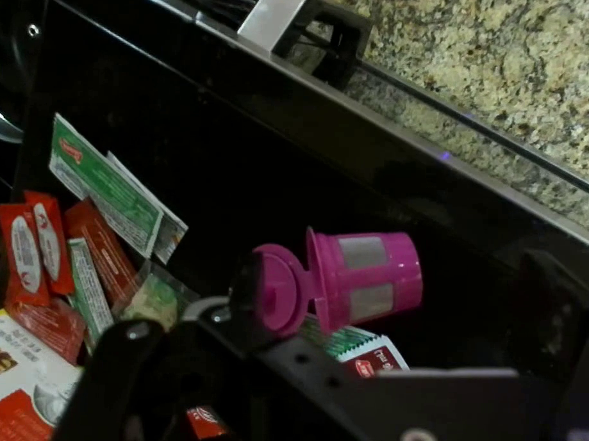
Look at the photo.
how far away is the spot at pixel column 124, row 393 from the camera in this shot
A rough figure will do. about 9 cm
Give me the range from the camera to the spot at pixel column 457, row 91. A rough figure will do. about 47 cm
From this vantage point, how far off is the spot at pixel column 534, row 414? A rough figure will do. about 8 cm
camera to the spot at pixel column 539, row 67 distance pls
A rough figure will do. about 44 cm
Depth estimate for the spot at pixel column 267, row 427, please. A rough figure will do. about 10 cm
